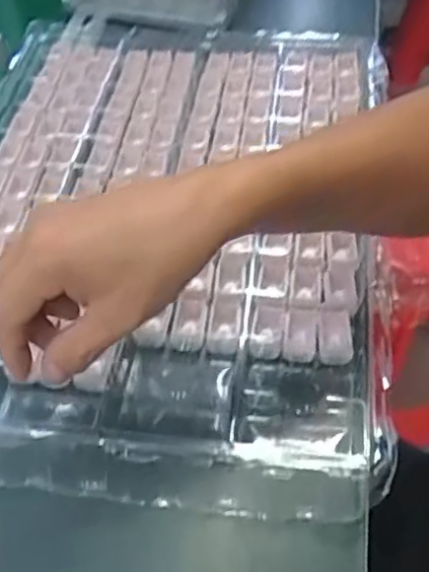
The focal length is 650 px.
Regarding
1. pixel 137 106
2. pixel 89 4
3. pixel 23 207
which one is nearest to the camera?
pixel 23 207

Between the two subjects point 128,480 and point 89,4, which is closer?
point 128,480

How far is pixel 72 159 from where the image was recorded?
0.58 meters

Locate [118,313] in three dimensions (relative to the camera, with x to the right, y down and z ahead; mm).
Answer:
(-50, 15, 338)

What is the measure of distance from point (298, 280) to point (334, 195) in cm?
11.8

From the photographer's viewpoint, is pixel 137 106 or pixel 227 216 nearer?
pixel 227 216

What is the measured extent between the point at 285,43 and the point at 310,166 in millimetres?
374

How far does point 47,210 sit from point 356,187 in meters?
0.17

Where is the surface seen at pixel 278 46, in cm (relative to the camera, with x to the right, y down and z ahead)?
(6.1, -22.5, 69.7)

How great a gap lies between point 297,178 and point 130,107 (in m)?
0.32

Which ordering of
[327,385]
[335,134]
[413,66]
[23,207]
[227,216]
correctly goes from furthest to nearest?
[413,66]
[23,207]
[327,385]
[335,134]
[227,216]

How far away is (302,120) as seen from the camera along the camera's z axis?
62.0 cm

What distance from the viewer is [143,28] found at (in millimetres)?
740

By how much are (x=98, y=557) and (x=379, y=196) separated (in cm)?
25.6

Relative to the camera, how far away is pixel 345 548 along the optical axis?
1.140ft

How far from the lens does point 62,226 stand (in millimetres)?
326

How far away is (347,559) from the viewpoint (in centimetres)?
34.4

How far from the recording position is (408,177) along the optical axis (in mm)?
383

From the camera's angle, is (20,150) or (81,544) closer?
(81,544)

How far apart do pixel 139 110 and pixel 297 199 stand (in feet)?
1.03

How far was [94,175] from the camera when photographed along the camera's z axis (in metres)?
0.56

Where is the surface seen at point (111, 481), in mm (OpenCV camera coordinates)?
(-61, 116, 367)

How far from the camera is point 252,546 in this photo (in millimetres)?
349
